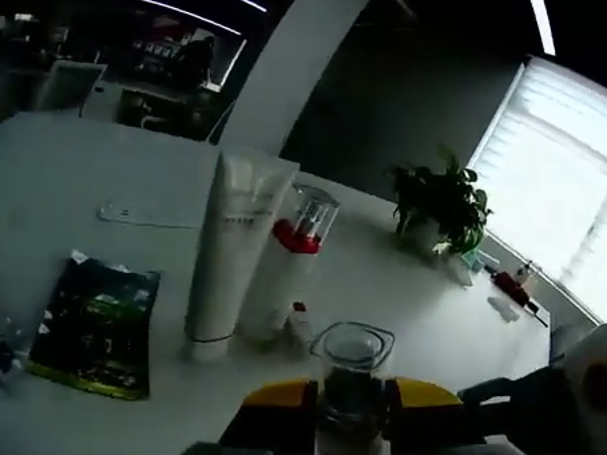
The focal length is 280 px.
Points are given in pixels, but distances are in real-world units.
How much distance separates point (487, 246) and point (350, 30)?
2833 millimetres

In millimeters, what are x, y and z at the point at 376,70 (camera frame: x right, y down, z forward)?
(761, -1856, 2851)

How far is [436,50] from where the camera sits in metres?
2.352

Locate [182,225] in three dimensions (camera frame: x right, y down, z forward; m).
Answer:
(-0.193, -0.006, 0.420)

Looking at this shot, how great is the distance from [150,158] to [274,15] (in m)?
2.655

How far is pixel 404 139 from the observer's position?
257.3 cm

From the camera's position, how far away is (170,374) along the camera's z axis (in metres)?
0.198

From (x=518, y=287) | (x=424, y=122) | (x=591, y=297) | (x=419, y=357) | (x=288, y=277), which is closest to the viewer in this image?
(x=288, y=277)

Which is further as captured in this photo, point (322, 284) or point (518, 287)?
point (518, 287)

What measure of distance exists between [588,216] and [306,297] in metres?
2.284

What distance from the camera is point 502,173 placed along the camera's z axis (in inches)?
75.44

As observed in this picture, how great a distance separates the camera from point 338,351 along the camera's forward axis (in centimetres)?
9.9

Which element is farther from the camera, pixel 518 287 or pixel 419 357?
pixel 518 287

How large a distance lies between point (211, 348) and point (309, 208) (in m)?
0.148

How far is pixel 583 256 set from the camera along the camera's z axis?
4.236 ft

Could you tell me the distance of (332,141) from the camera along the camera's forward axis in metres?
3.197

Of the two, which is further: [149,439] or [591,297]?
[591,297]

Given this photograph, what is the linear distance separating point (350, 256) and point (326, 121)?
297.0 centimetres

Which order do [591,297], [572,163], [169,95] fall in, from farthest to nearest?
[169,95], [572,163], [591,297]

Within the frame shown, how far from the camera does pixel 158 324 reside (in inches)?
9.42

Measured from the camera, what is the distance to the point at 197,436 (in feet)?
0.516

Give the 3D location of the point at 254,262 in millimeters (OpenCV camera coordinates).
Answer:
(-37, 26, 210)

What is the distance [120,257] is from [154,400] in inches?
7.35
